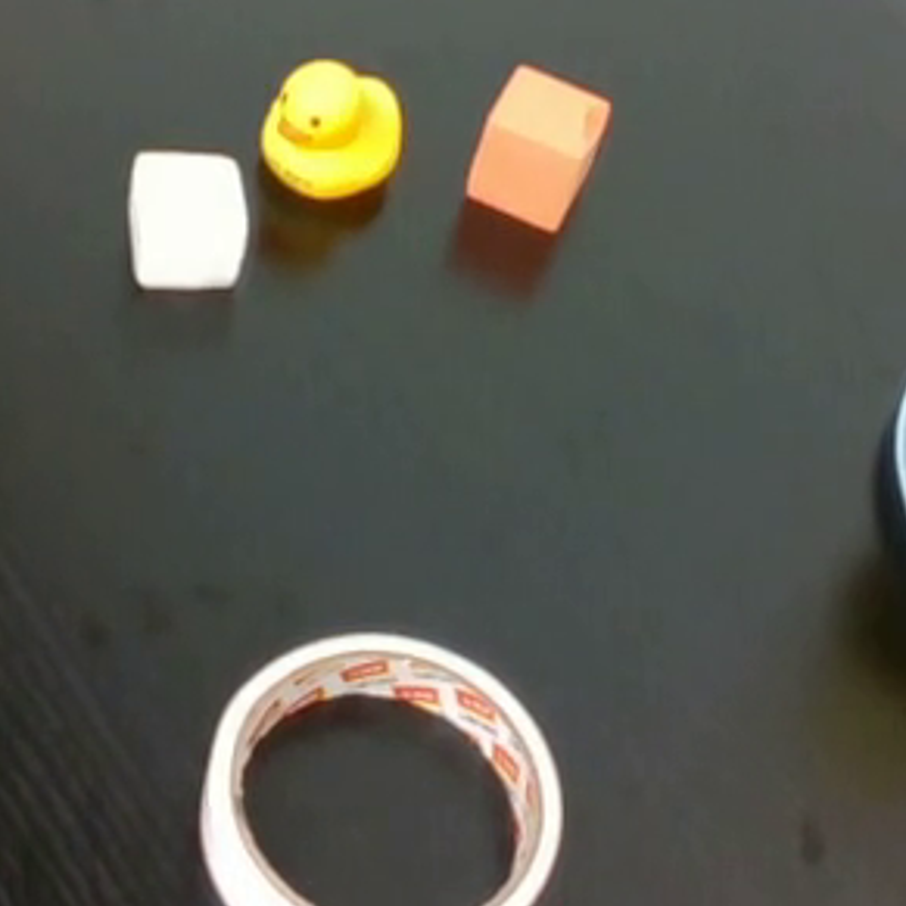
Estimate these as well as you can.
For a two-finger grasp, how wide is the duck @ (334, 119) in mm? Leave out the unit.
45
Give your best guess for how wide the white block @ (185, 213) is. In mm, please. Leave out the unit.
37
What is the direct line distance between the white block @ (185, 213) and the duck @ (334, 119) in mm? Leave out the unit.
60
